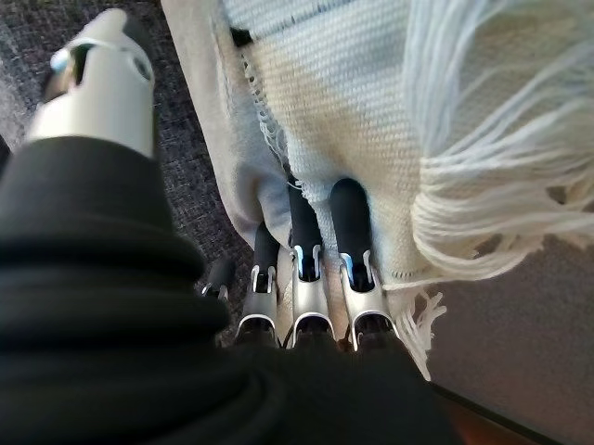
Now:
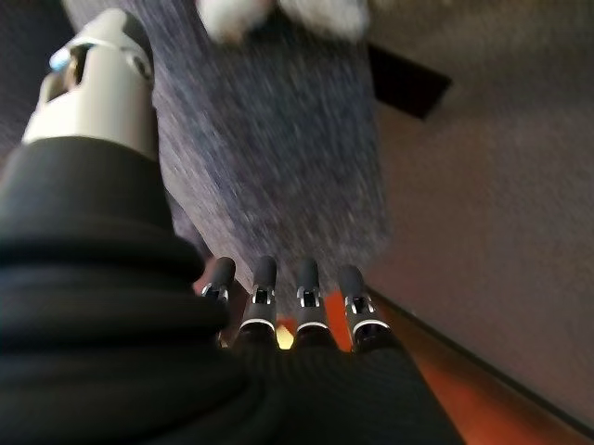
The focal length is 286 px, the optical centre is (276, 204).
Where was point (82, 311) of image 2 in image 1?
on the gripper
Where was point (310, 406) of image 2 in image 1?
on the gripper
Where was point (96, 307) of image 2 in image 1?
on the gripper
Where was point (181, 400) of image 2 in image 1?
on the gripper
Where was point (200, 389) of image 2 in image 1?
on the gripper
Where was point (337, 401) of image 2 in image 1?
on the gripper
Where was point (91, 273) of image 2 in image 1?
on the gripper
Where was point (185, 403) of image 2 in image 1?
on the gripper
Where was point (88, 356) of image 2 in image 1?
on the gripper
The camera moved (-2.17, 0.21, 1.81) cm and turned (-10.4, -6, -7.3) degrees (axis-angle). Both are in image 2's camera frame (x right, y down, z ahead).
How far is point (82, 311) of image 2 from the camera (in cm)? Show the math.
Same point in image 1: it moves with the camera, so can't triangulate
Depth ≈ 4.5 cm
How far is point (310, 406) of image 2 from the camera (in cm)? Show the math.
Same point in image 1: it moves with the camera, so can't triangulate
Depth ≈ 6.0 cm
